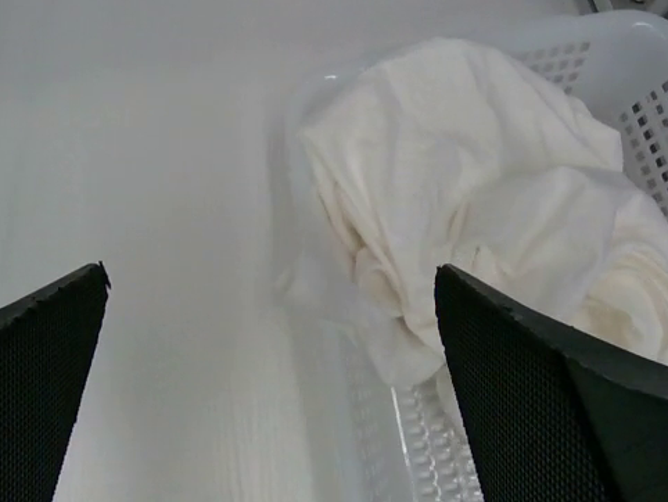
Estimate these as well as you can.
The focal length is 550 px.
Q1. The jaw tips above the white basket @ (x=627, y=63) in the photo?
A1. No

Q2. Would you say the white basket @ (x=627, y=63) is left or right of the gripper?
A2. Right

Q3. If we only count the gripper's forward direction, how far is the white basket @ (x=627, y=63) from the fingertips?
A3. 0.224 metres

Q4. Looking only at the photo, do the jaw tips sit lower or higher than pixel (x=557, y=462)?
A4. Higher

